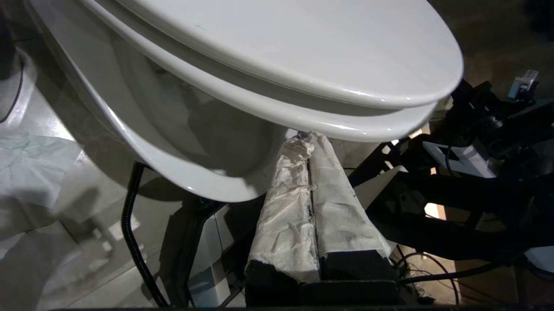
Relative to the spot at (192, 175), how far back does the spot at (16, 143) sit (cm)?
approx. 17.5 cm

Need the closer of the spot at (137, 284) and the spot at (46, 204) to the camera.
the spot at (46, 204)

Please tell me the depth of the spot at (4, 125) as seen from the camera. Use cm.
approx. 61.9 cm

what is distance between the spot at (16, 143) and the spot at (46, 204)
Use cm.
approx. 15.2 cm

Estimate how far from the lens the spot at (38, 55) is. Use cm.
approx. 68.0 cm

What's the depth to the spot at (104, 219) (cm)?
approx. 74.3 cm

